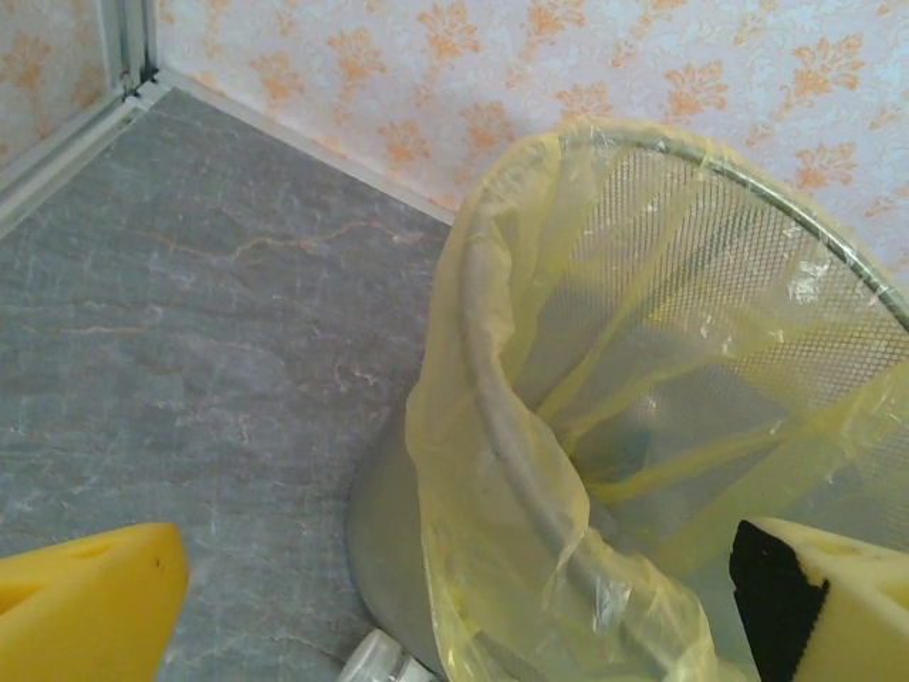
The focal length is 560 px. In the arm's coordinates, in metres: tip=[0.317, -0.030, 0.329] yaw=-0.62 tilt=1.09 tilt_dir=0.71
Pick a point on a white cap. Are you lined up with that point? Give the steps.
White cap: pixel (377, 659)
Spot straight below the gripper: (243, 666)
Error right in the picture: about 0.071 m
Error up in the picture: about 0.003 m
Picture right, in the arm's axes = (cos(yaw), sin(yaw)) = (cos(-0.62), sin(-0.62)) = (0.814, -0.581)
Picture up, in the arm's axes = (-sin(yaw), cos(yaw)) = (0.581, 0.814)
Move = error right * picture right + error up * picture up = 0.071 * (0.814, -0.581) + 0.003 * (0.581, 0.814) = (0.060, -0.039) m
Goal = tip + move = (0.317, -0.030) + (0.060, -0.039) = (0.377, -0.069) m
Distance to move = sqrt(0.060^2 + (-0.039)^2) = 0.072 m
Lined up (within 0.02 m)? 0.072 >= 0.02, so no
